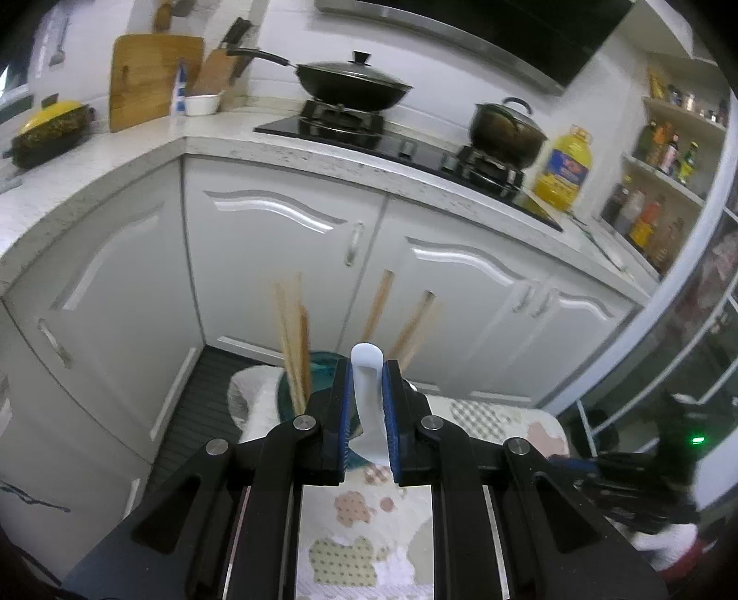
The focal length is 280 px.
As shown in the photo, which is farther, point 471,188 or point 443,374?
point 443,374

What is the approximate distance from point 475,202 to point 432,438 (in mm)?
503

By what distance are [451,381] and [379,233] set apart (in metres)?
0.600

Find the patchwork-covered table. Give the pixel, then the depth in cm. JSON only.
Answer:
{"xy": [355, 531], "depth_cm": 26.6}

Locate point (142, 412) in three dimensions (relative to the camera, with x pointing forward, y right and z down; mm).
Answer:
(505, -553, 275)

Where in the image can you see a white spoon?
(368,406)

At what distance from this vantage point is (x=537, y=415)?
0.464 m

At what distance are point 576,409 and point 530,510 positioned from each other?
1.187 meters

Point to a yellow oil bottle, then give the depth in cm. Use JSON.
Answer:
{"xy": [563, 169], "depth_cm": 76.3}

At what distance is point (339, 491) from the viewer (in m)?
0.303

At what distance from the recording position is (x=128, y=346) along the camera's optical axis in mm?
440

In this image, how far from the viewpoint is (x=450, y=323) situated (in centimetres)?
72.5

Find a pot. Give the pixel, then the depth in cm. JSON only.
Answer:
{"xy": [505, 125], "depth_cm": 55.6}

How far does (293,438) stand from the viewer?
0.070 metres

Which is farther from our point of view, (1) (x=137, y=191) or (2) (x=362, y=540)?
(1) (x=137, y=191)

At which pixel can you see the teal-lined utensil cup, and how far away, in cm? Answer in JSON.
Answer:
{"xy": [323, 369], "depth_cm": 30.3}

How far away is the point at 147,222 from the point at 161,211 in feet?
0.166

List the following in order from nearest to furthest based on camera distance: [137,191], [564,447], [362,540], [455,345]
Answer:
[362,540] < [137,191] < [564,447] < [455,345]

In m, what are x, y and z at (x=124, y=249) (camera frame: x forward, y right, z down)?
(0.372, -0.437, -0.094)

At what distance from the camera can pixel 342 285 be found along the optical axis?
66.6 cm

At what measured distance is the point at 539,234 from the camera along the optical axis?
50.6cm

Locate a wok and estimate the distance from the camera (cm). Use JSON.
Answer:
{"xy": [353, 88], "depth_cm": 53.2}

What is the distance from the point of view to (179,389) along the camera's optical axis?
70.3cm
